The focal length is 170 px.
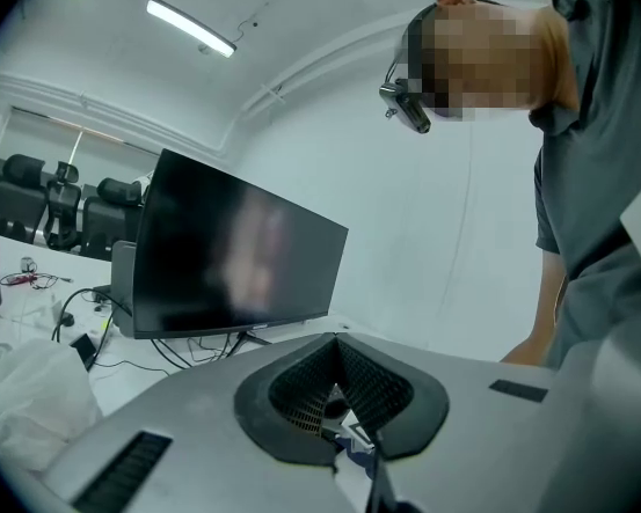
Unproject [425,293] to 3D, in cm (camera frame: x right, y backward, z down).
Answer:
(52.6, -78.3, 19.1)

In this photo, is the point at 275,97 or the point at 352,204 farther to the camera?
the point at 275,97

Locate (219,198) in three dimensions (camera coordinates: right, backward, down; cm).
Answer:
(-20.5, -31.8, -11.5)

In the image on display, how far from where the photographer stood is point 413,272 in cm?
83.8

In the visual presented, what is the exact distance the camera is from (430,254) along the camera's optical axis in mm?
795

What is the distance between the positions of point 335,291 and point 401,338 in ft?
1.612

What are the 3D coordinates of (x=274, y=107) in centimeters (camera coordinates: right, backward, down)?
(-74.9, -214.7, -229.1)

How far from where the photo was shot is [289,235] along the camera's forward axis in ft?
1.553

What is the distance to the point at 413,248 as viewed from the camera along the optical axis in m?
0.856

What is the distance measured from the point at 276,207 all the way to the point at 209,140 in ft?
9.123

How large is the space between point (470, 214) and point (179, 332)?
1172mm

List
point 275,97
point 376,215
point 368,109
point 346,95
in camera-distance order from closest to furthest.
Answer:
point 376,215
point 368,109
point 346,95
point 275,97

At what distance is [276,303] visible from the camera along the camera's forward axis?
0.499m

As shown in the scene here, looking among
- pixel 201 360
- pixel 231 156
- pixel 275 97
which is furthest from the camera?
pixel 231 156

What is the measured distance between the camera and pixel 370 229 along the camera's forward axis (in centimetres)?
103.4

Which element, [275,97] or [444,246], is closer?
[444,246]

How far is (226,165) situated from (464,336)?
3519 mm

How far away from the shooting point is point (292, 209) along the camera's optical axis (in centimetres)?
45.8

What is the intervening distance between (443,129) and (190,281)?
1.402 m

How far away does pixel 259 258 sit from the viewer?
0.423m

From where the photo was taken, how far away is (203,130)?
6.416 feet

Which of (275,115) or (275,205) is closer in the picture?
(275,205)

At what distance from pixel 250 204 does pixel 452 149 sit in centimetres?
110.5
